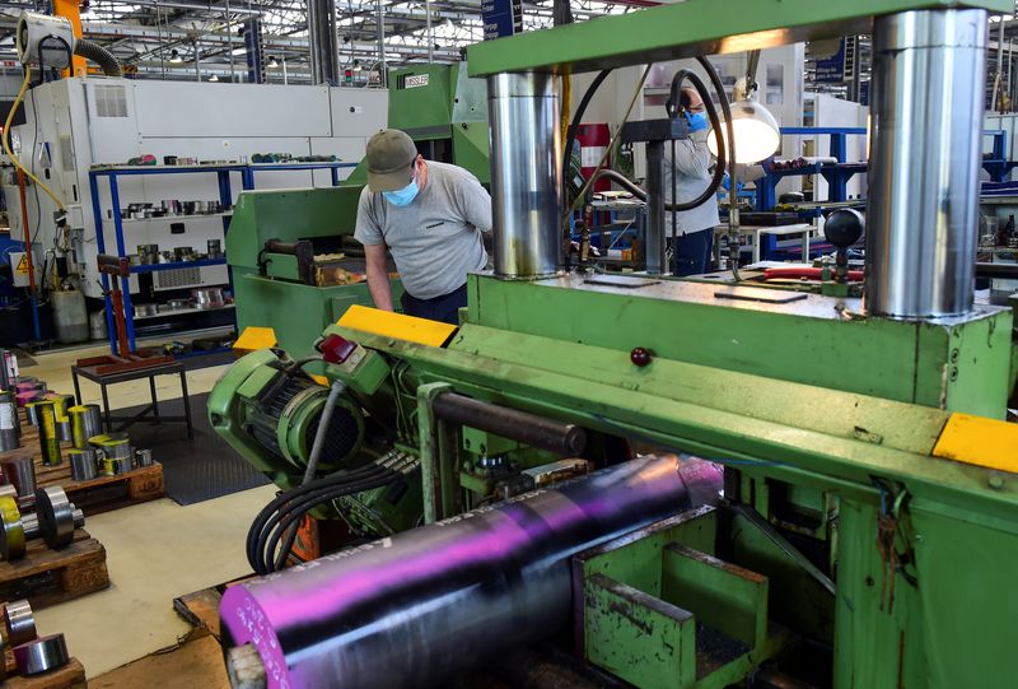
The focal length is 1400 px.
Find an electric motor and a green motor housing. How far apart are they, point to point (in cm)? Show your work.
Electric motor: pixel (300, 420), depth ~ 384.0 cm
Green motor housing: pixel (281, 418), depth ~ 390.2 cm
Difference in the image plane ~ 6.2 cm
Depth difference = 390.2 - 384.0 = 6.2 cm
Straight-line distance = sqrt(difference in the image plane**2 + depth difference**2) = sqrt(6.2**2 + 6.2**2) = 8.8 cm
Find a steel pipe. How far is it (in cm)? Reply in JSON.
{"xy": [924, 162], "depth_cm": 274.6}
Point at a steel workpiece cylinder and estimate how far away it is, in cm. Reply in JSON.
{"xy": [449, 582], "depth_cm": 291.5}
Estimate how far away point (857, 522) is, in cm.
274.6
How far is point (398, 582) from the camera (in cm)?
287.5
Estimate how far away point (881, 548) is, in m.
2.686
